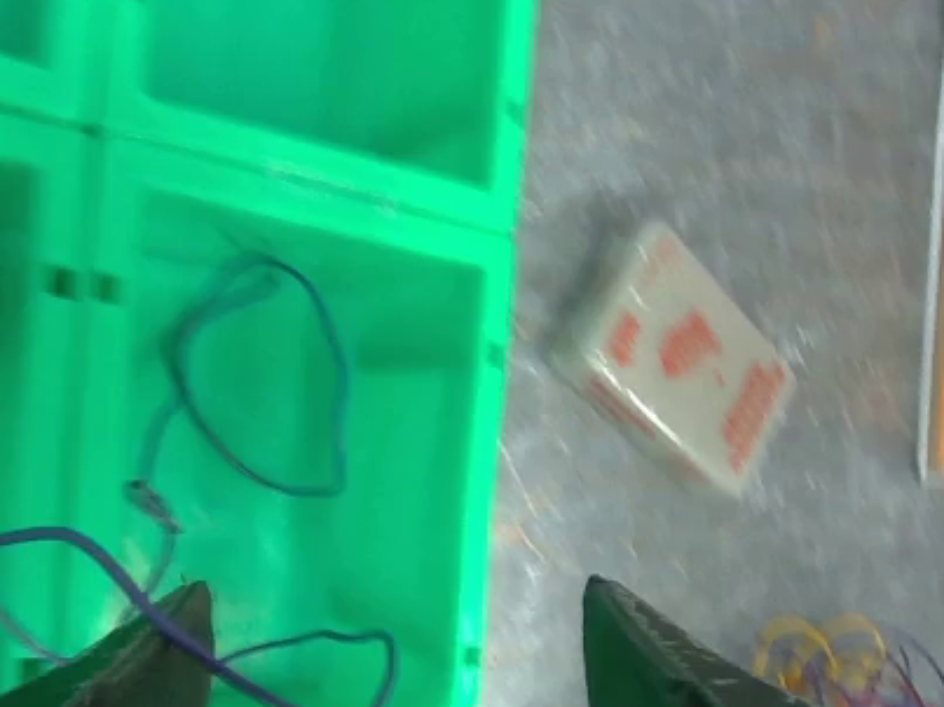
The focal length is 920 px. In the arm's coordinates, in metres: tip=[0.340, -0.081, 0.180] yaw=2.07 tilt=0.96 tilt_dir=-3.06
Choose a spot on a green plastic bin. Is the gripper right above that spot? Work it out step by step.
Green plastic bin: pixel (385, 556)
Spot straight below the gripper: (136, 533)
Error right in the image ≈ 0.072 m
Error up in the image ≈ -0.008 m
Image right, in the arm's axes = (cos(yaw), sin(yaw)) = (cos(2.07), sin(2.07)) = (-0.479, 0.878)
Image up, in the arm's axes = (-sin(yaw), cos(yaw)) = (-0.878, -0.479)
Move = error right × image right + error up × image up = 0.072 × (-0.479, 0.878) + (-0.008) × (-0.878, -0.479) = (-0.027, 0.067) m
Target = tip + move = (0.340, -0.081) + (-0.027, 0.067) = (0.313, -0.014) m
Length of the move = √((-0.027)² + 0.067²) = 0.072 m
Lined up (within 0.02 m)? 0.072 ≥ 0.02, so no
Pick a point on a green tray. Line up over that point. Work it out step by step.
Green tray: pixel (338, 52)
Spot straight below the gripper: (136, 533)
Error right in the image ≈ 0.069 m
Error up in the image ≈ 0.164 m
Image right, in the arm's axes = (cos(yaw), sin(yaw)) = (cos(2.07), sin(2.07)) = (-0.479, 0.878)
Image up, in the arm's axes = (-sin(yaw), cos(yaw)) = (-0.878, -0.479)
Move = error right × image right + error up × image up = 0.069 × (-0.479, 0.878) + 0.164 × (-0.878, -0.479) = (-0.177, -0.018) m
Target = tip + move = (0.340, -0.081) + (-0.177, -0.018) = (0.163, -0.099) m
Length of the move = √((-0.177)² + (-0.018)²) = 0.178 m
Lined up before moving (within 0.02 m)? 0.178 ≥ 0.02, so no
